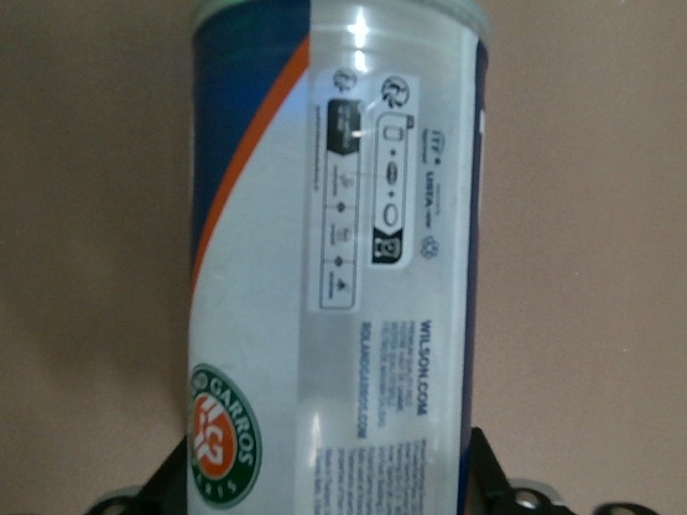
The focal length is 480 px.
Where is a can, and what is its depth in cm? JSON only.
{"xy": [339, 93], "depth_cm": 9.7}
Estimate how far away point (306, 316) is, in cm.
10.1
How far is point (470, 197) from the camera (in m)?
0.114
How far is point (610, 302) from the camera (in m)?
0.200
